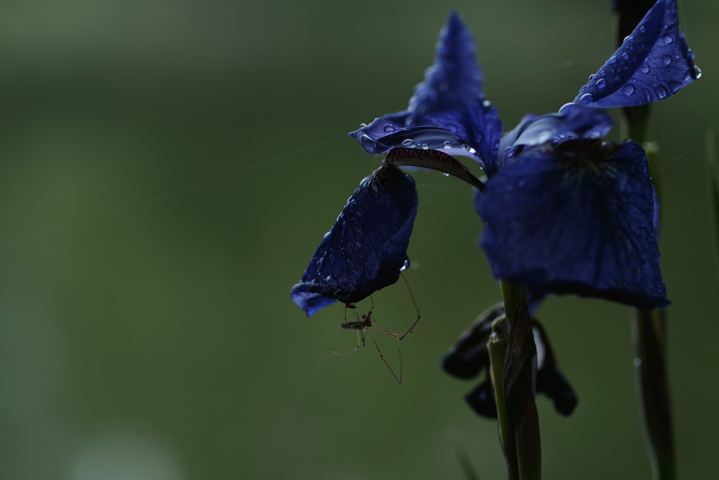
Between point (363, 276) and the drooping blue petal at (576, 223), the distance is 5.0 centimetres.
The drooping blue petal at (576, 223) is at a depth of 10.6 centimetres.
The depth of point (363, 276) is 13.0 centimetres.
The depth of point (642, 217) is 11.3 centimetres.
